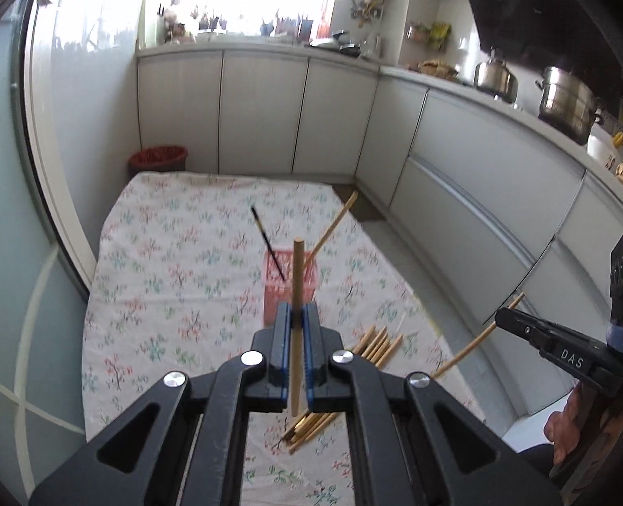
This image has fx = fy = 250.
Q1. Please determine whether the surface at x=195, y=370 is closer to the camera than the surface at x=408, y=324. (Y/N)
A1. Y

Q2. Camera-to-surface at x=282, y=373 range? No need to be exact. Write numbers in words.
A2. three inches

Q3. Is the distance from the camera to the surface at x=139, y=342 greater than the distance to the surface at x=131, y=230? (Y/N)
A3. N

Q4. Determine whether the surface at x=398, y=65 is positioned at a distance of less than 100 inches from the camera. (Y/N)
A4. Y

